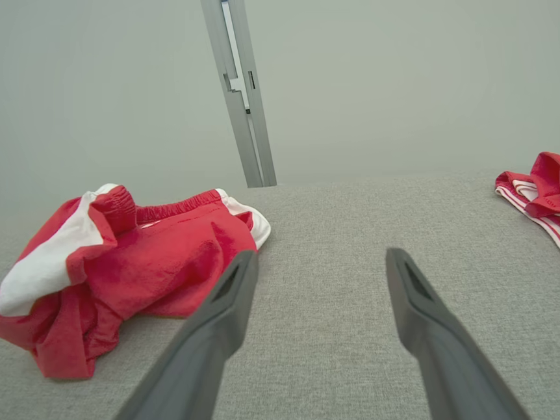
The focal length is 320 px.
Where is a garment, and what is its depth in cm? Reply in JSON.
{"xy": [120, 259], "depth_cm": 23.3}
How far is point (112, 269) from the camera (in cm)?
22.8
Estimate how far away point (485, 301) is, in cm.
24.0
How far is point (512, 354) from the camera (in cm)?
20.4
